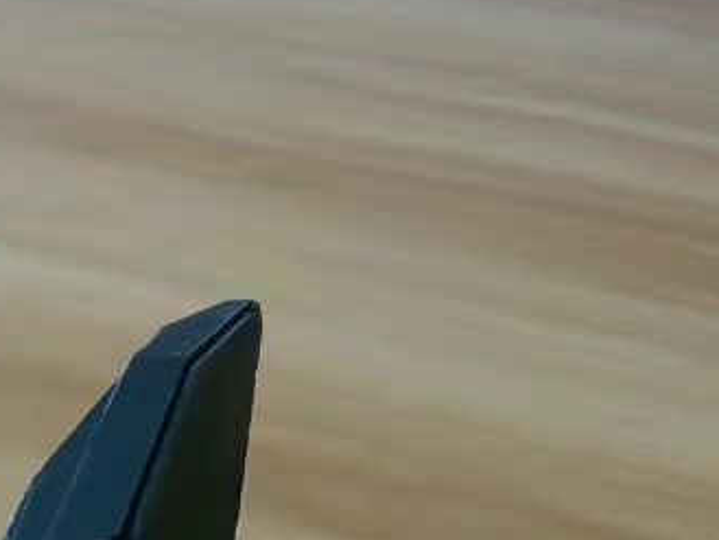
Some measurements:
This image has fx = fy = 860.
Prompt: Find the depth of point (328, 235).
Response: 403 millimeters

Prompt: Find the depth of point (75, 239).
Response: 400 millimeters

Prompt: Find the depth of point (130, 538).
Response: 81 millimeters

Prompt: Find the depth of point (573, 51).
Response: 552 millimeters

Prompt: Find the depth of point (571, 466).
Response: 296 millimeters

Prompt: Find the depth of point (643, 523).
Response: 277 millimeters

